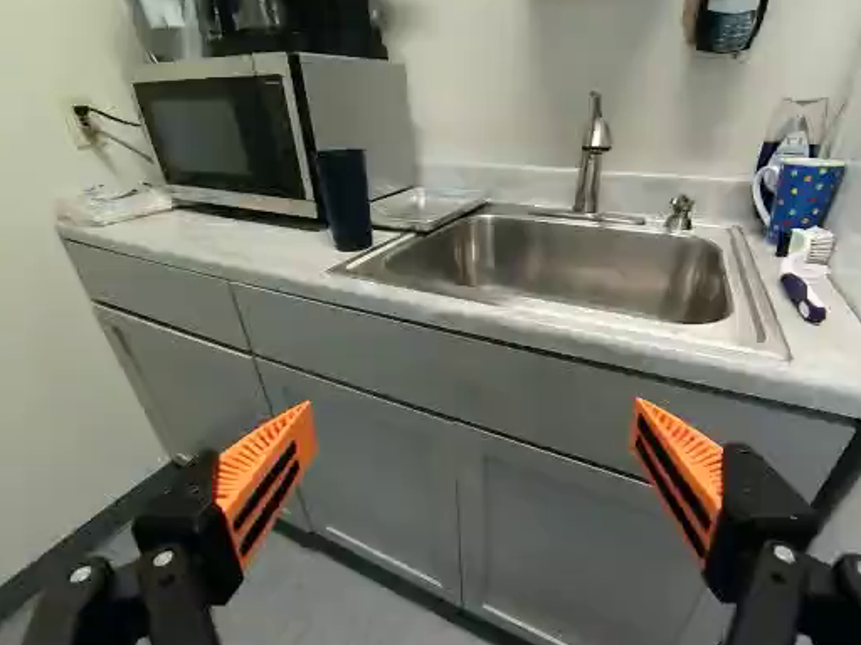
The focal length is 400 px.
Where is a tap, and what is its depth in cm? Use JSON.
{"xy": [597, 133], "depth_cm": 61.5}
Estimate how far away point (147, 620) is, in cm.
8.8
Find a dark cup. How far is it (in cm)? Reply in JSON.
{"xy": [340, 167], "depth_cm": 62.5}
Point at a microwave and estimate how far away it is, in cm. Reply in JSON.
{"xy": [242, 125], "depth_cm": 74.1}
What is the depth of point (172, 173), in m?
0.88
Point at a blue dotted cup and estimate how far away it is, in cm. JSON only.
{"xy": [808, 187], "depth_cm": 60.9}
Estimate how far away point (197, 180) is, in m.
0.86
